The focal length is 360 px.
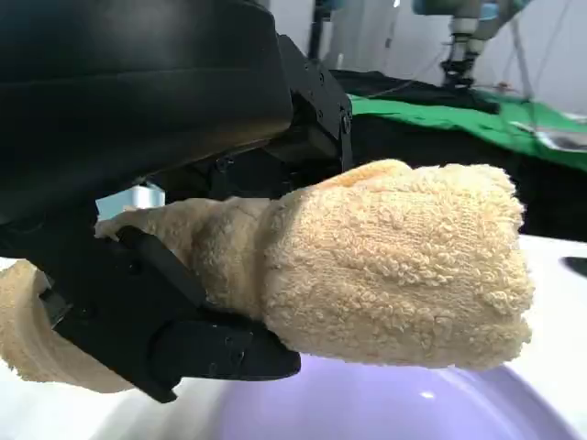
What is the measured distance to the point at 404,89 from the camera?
1.01m

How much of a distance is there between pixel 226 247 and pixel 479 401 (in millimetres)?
225

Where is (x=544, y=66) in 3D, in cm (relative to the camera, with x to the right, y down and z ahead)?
(104.1, -66.0, 151.2)

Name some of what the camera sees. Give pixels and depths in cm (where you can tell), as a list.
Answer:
- towel (395, 266)
- plate (385, 408): 22.6 cm

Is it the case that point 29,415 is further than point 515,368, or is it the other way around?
point 515,368

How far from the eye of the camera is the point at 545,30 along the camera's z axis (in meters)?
1.47

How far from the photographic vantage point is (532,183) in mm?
699

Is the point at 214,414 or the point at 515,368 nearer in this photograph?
the point at 214,414

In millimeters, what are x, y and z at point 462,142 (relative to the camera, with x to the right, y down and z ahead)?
(317, -153, 694)

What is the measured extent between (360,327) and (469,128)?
705 mm

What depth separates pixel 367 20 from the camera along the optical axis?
1667 mm

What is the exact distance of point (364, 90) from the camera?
0.93 meters

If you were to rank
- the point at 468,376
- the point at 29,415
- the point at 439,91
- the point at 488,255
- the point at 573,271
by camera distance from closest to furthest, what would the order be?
1. the point at 488,255
2. the point at 29,415
3. the point at 468,376
4. the point at 573,271
5. the point at 439,91

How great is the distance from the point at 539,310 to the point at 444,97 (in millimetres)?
773

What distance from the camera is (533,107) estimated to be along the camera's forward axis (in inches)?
44.11

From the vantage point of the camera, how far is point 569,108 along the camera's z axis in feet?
5.04

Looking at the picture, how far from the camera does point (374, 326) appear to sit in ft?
0.28

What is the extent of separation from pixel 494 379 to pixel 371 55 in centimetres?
175.2
